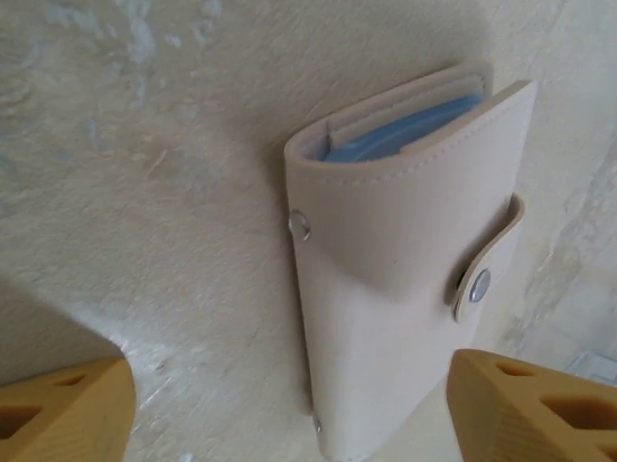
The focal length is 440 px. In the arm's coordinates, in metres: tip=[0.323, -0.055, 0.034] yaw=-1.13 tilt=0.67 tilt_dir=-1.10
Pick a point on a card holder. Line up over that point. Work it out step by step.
Card holder: at (410, 271)
Where the gripper would land: (235, 323)
Gap right in the picture ≈ 0.034 m
Gap up in the picture ≈ 0.015 m
Picture right, in the arm's axes = (cos(yaw), sin(yaw)) = (cos(-1.13), sin(-1.13)) = (0.427, -0.904)
Picture up, in the arm's axes = (-sin(yaw), cos(yaw)) = (0.904, 0.427)
Move = gap right * picture right + gap up * picture up = 0.034 * (0.427, -0.904) + 0.015 * (0.904, 0.427) = (0.028, -0.024) m
Target = tip + move = (0.323, -0.055) + (0.028, -0.024) = (0.351, -0.079) m
Distance to move = sqrt(0.028^2 + (-0.024)^2) = 0.037 m
Lined up before moving (within 0.02 m)? 0.037 >= 0.02, so no
